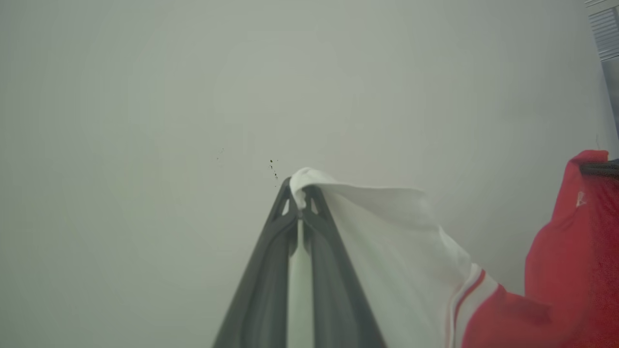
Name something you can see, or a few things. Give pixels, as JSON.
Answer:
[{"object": "pale unmarked wall", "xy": [145, 86]}]

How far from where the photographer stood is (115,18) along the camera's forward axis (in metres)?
0.404
